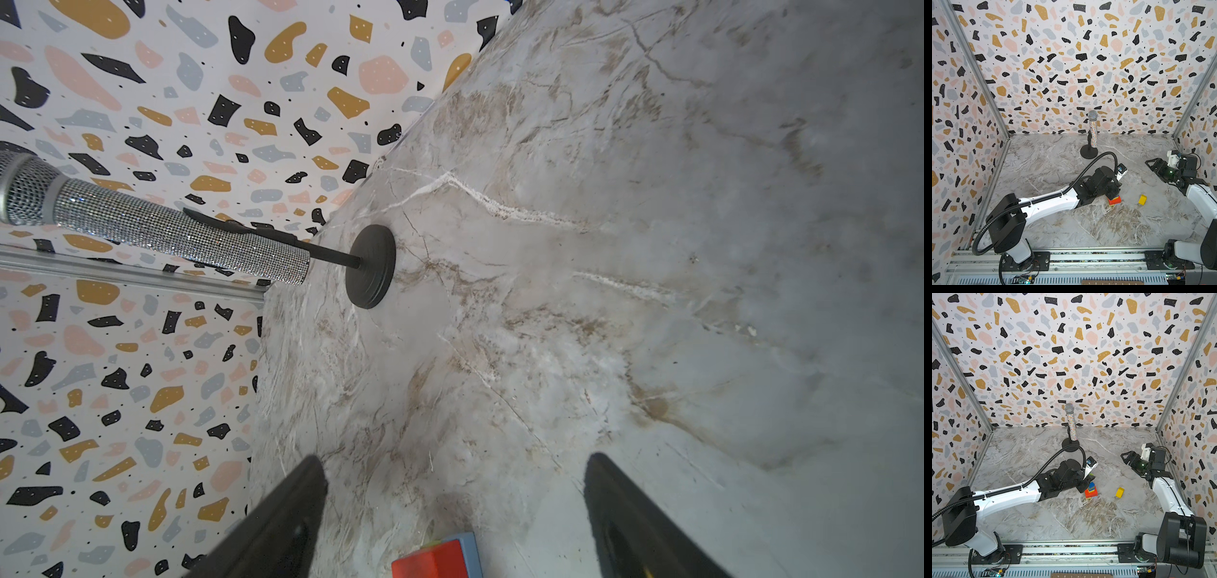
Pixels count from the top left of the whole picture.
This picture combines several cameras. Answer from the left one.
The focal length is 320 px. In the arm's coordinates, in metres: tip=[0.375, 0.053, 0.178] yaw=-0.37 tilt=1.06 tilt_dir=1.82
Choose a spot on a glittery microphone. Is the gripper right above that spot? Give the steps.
Glittery microphone: at (164, 232)
Going straight down, the gripper lands at: (637, 433)
Gap right in the picture ≈ -0.282 m
Gap up in the picture ≈ 0.152 m
Picture right, in the arm's axes = (cos(yaw), sin(yaw)) = (cos(-0.37), sin(-0.37)) = (0.932, -0.362)
Picture up, in the arm's axes = (-sin(yaw), cos(yaw)) = (0.362, 0.932)
Move = gap right × picture right + gap up × picture up = -0.282 × (0.932, -0.362) + 0.152 × (0.362, 0.932) = (-0.208, 0.244) m
New position = tip + move = (0.375, 0.053) + (-0.208, 0.244) = (0.167, 0.297) m
Distance to move = √((-0.208)² + 0.244²) = 0.321 m
Lined up (within 0.02 m)? 0.321 ≥ 0.02, so no
